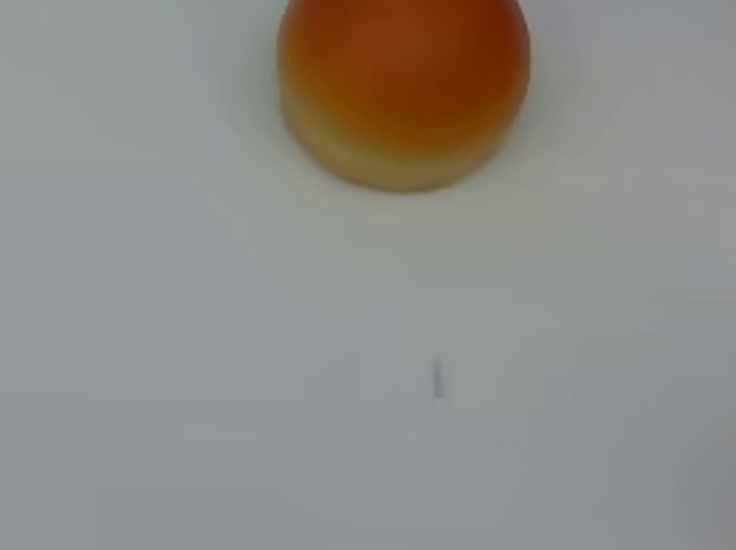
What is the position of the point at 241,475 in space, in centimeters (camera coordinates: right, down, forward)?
(-3.0, 4.7, 40.8)

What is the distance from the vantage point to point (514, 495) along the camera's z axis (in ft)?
1.353

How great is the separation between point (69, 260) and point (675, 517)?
0.526 ft

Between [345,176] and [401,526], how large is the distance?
0.098 meters

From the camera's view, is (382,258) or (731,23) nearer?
(382,258)

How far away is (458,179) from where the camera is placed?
0.457 meters

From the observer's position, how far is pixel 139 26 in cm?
47.7

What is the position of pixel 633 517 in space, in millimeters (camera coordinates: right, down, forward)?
(61, 56, 412)

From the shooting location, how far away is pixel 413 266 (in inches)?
17.44

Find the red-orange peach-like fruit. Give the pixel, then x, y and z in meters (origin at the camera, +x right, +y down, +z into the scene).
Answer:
(404, 55), at (0.009, -0.054, 0.424)

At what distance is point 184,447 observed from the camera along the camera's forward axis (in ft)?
1.344

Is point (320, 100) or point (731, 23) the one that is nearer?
point (320, 100)

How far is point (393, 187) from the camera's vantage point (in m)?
0.448

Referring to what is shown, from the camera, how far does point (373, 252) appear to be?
0.445 meters

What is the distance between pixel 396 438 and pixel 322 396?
20 millimetres

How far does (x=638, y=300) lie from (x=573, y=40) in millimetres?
85

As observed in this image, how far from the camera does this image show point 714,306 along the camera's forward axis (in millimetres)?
445
